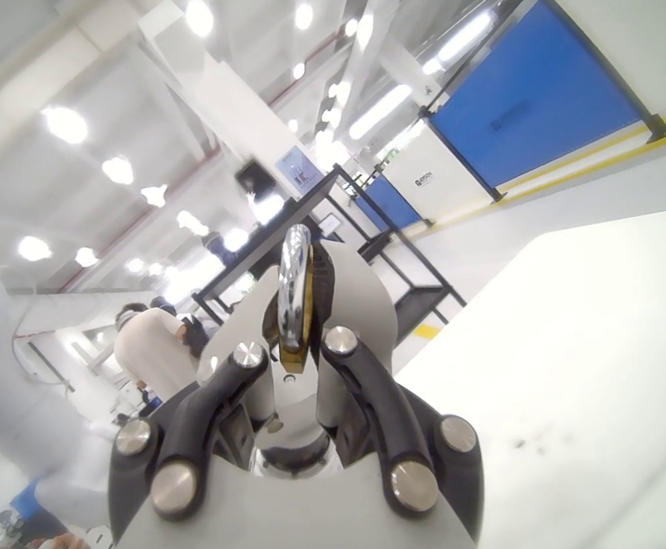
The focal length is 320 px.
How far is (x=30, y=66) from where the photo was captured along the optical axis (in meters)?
2.300

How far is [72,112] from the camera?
9.577 feet

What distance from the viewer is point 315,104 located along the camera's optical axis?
5.770 meters

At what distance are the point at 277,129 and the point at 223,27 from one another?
158.3cm

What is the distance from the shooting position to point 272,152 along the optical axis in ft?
10.586

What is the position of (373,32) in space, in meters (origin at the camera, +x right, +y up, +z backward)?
(0.631, 3.699, -4.783)

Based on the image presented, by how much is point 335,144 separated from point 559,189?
4.625 m

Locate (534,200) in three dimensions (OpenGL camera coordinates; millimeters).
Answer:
(1516, 554, -2471)

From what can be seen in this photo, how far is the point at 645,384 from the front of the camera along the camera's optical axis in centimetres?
28.8

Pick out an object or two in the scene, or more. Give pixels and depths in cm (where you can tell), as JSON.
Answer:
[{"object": "tabletop", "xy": [580, 333], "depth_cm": 39.2}, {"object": "silver shackle", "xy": [292, 259]}]

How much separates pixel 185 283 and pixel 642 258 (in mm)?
6717

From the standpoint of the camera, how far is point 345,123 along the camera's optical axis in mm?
6168

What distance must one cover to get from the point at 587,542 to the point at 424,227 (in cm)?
416.7

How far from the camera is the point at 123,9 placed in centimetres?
244.8

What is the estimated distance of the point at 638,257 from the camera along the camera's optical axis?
1.367ft

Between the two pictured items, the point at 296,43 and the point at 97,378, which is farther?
the point at 97,378

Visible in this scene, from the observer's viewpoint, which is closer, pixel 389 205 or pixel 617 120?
pixel 617 120

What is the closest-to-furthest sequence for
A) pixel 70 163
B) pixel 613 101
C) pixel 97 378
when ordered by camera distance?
pixel 613 101 → pixel 70 163 → pixel 97 378
